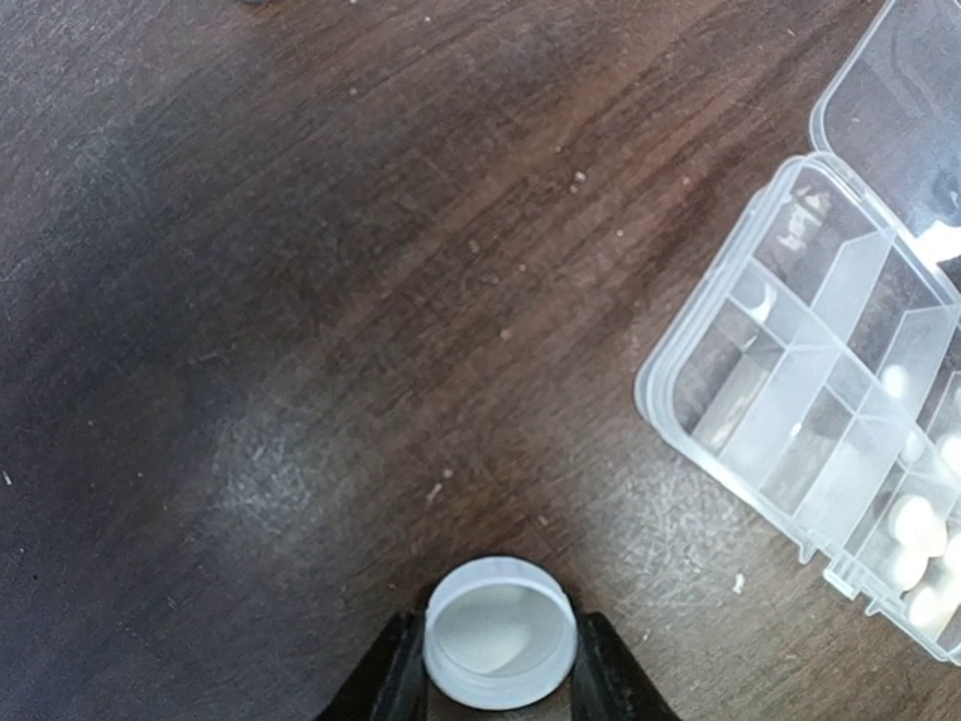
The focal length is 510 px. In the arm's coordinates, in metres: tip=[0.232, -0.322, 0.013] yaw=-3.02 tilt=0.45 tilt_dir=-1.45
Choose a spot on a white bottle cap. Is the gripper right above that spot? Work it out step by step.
White bottle cap: at (502, 624)
Going straight down, the gripper lands at: (499, 637)
Gap right in the image ≈ 0.000 m
Gap up in the image ≈ 0.004 m
Image right, in the arm's axes = (cos(yaw), sin(yaw)) = (cos(-3.02), sin(-3.02)) = (-0.993, -0.121)
Image up, in the arm's axes = (-sin(yaw), cos(yaw)) = (0.121, -0.993)
Move = gap right × image right + gap up × image up = 0.000 × (-0.993, -0.121) + 0.004 × (0.121, -0.993) = (0.000, -0.004) m
Goal = tip + move = (0.232, -0.322) + (0.000, -0.004) = (0.232, -0.326) m
Length of the move = √(0.000² + (-0.004)²) = 0.004 m
Lined up (within 0.02 m)? 0.004 < 0.02, so yes
